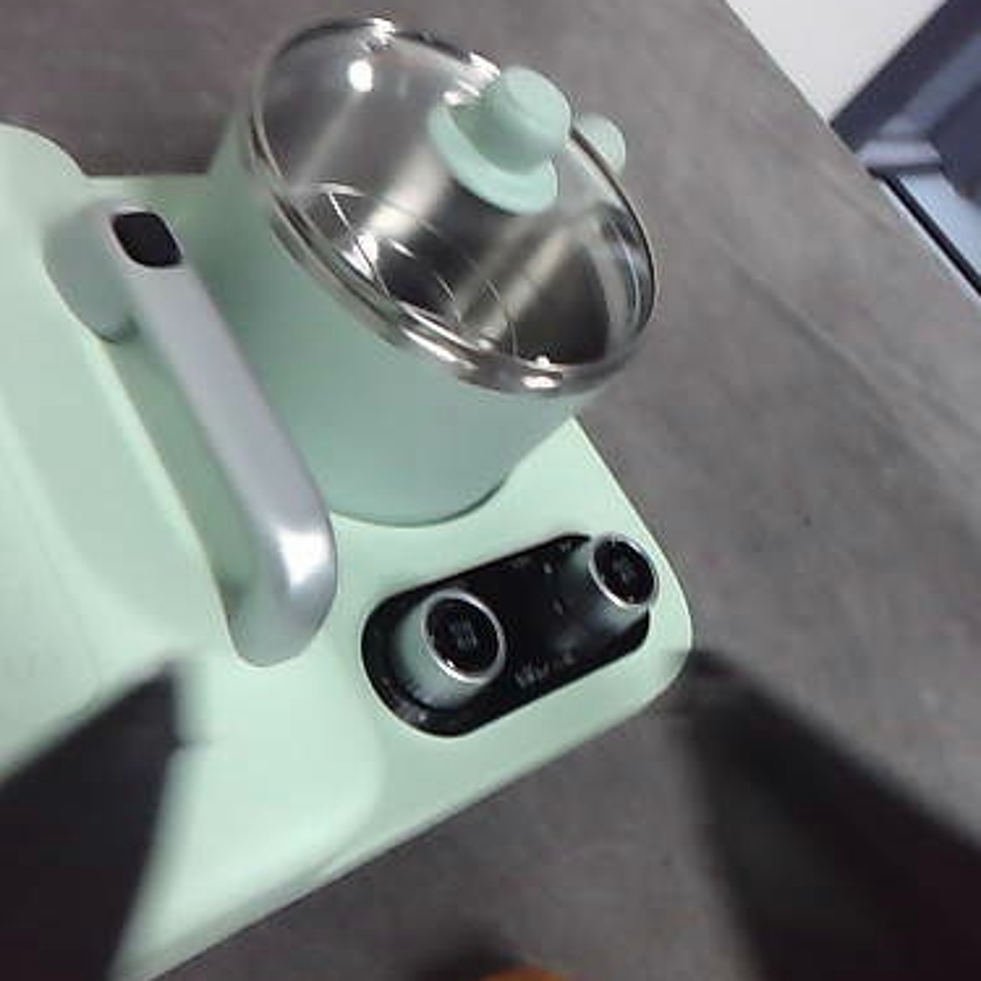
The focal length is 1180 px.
Measured against the side handle, the lid falls to the right in the image.
Which way the side handle moves to reach the knob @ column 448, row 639, left or right in the image: right.
Toward the knob, the side handle must move in the image in this vertical direction: down.
